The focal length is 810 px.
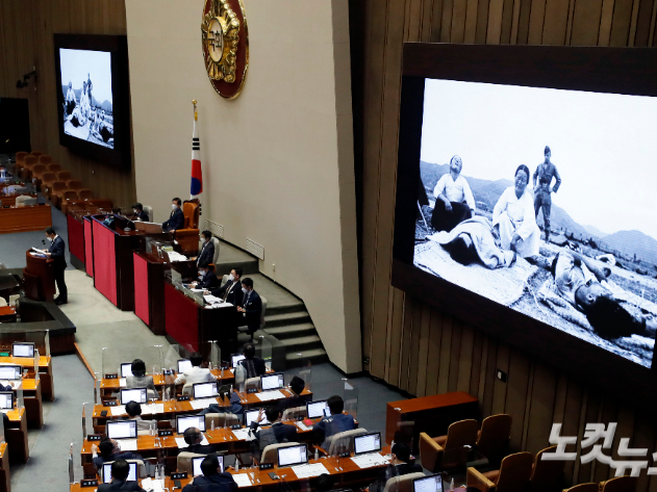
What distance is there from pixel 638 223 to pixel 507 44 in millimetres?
2447

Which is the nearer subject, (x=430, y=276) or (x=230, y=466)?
(x=230, y=466)

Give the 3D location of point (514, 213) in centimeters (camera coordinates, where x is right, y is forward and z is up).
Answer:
(187, 814, 32)

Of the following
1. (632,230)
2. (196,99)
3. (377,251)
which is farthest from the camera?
(196,99)

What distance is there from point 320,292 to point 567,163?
499cm

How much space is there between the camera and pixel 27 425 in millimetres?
9575

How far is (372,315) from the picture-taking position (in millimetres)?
11005

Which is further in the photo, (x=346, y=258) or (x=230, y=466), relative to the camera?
(x=346, y=258)

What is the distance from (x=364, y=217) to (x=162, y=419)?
152 inches

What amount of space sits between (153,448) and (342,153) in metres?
4.62

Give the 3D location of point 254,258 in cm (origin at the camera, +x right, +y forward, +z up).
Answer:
(-124, 1364, -21)

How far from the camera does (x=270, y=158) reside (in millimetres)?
12584

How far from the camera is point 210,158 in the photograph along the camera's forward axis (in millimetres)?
14528

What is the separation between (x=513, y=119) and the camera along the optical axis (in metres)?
8.09

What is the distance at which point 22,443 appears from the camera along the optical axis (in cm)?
868

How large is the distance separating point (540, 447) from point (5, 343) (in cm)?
674

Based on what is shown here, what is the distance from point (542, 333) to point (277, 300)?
526 cm

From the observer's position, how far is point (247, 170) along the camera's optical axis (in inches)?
527

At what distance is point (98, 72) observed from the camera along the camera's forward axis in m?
18.2

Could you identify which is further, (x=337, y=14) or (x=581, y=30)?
(x=337, y=14)

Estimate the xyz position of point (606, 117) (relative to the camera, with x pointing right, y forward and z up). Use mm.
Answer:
(2427, 7064, 1127)

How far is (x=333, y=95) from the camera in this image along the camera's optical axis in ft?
34.4

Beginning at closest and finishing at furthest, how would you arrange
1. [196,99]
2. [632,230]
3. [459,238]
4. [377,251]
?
1. [632,230]
2. [459,238]
3. [377,251]
4. [196,99]
